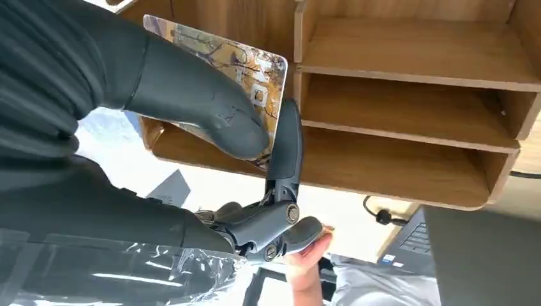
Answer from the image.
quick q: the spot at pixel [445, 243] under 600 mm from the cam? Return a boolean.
true
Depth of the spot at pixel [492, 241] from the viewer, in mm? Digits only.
307
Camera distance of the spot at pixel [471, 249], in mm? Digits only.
297
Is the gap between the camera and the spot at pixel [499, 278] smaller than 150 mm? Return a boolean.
false
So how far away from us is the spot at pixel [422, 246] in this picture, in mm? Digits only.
444
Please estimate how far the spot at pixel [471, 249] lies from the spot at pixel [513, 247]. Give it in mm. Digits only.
48
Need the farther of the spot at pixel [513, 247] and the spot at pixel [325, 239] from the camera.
spot at pixel [325, 239]
